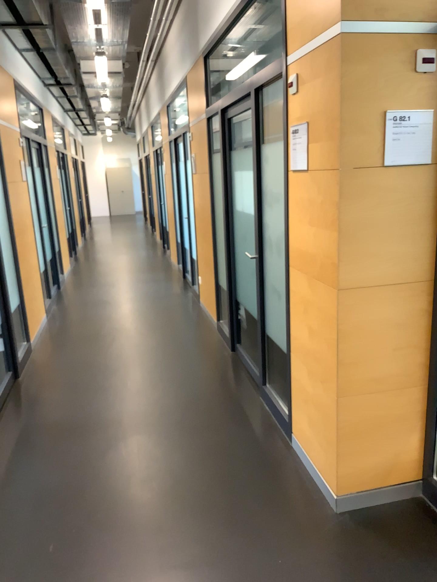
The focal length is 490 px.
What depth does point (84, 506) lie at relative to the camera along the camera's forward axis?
7.90 ft

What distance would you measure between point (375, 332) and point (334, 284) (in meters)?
0.29

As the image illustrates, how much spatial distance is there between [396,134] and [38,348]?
382cm

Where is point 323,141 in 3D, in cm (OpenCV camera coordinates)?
(44, -60, 204)

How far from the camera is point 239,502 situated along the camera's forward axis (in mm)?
2381

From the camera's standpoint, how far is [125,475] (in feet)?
8.68

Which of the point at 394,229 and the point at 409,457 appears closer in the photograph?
the point at 394,229

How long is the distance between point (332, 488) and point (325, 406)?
41 centimetres

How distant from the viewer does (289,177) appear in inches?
97.4

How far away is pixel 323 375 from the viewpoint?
2.27 metres

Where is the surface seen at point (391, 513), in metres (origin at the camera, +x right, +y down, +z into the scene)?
(0.81, 1.07, 2.28)

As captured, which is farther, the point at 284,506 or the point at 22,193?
the point at 22,193

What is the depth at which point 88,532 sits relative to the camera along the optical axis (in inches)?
88.3

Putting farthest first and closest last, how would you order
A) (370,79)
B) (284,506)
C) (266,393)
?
(266,393) → (284,506) → (370,79)

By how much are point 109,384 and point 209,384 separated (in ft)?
2.56

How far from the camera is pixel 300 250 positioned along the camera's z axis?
91.5 inches

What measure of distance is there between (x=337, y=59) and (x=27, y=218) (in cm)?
352

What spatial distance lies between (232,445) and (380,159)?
5.95ft

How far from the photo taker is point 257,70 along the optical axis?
10.1ft

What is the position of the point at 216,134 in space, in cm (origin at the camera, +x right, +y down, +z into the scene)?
(-1, -129, 419)

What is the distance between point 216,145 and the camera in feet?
13.9

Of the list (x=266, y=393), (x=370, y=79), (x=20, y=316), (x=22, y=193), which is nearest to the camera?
(x=370, y=79)

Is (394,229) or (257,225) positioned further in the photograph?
(257,225)
